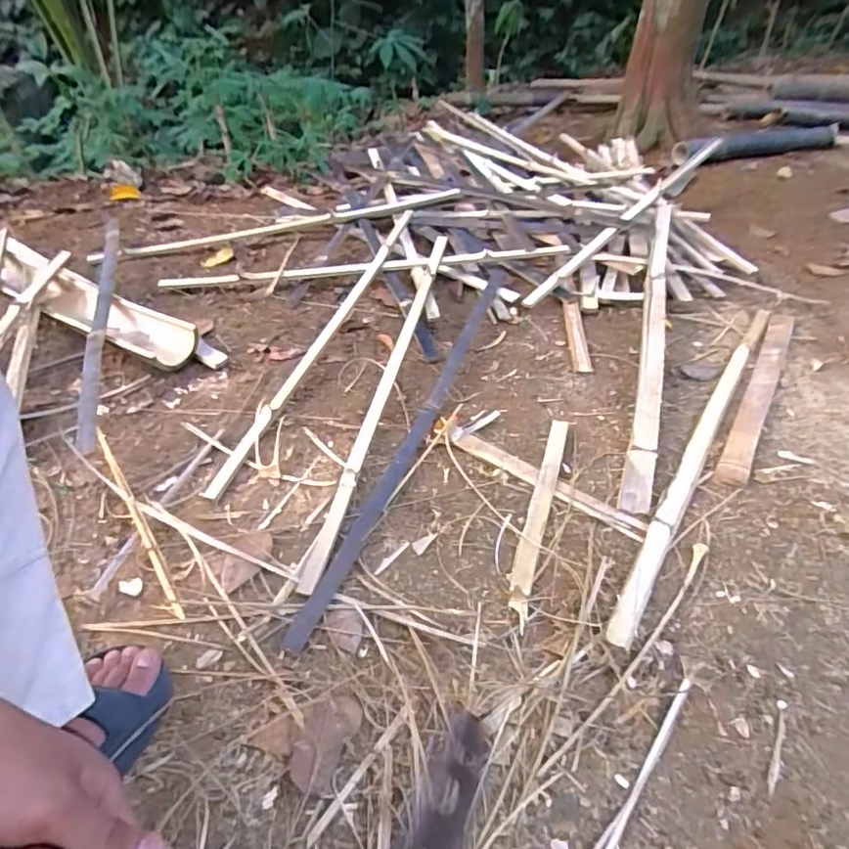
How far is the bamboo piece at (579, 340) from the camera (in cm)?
107.8
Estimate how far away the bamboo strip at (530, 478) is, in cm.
79.9
